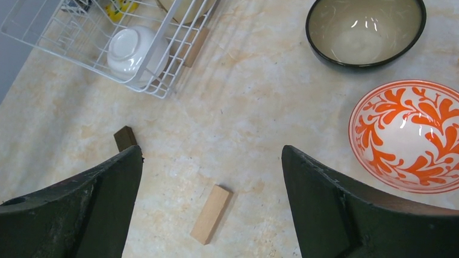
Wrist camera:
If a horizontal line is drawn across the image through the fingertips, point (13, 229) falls below it.
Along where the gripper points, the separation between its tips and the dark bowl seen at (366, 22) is 22.8 cm.
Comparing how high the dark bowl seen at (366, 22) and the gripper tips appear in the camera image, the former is higher.
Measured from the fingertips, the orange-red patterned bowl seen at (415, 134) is 26.5 cm away.
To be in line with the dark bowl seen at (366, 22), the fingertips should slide 19.7 cm to the right.
